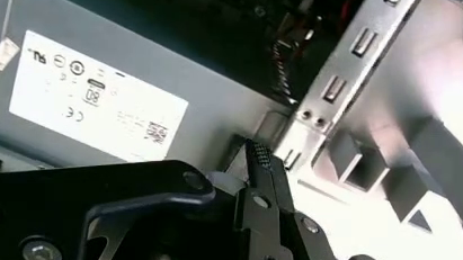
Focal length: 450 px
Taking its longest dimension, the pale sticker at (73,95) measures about 7.8 cm.
